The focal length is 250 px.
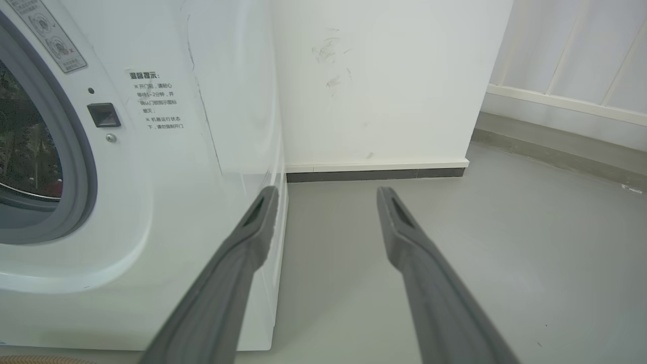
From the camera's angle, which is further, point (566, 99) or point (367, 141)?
point (566, 99)

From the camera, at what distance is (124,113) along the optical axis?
0.722 ft

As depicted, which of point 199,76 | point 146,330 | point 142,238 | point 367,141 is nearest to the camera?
point 199,76

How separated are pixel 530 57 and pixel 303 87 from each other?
114.3cm

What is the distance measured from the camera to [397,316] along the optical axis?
0.54 m

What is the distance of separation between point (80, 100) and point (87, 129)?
0.03m

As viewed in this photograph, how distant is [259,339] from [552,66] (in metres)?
1.59

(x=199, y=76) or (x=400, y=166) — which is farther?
(x=400, y=166)

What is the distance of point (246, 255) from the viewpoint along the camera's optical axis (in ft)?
0.25

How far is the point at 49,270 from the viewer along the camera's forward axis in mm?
342

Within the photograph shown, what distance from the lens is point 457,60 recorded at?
741 millimetres

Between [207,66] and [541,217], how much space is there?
1017mm

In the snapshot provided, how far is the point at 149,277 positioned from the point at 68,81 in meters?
0.24

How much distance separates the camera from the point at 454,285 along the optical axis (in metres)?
0.07

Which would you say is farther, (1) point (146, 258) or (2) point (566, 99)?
(2) point (566, 99)

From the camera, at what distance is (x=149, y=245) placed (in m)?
0.29

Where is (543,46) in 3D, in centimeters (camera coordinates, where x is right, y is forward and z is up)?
(101.7, 109.6, 62.4)

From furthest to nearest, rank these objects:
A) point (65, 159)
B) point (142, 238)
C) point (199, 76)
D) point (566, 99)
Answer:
1. point (566, 99)
2. point (142, 238)
3. point (65, 159)
4. point (199, 76)

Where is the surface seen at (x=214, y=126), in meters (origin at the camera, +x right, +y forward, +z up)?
(-0.100, 0.227, 0.051)

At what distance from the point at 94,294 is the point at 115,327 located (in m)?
0.10

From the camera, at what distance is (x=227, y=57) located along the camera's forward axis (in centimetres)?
26.7

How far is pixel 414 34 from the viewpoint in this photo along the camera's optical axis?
2.297 feet

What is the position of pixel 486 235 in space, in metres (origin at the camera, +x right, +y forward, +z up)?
(0.486, 0.736, -0.160)
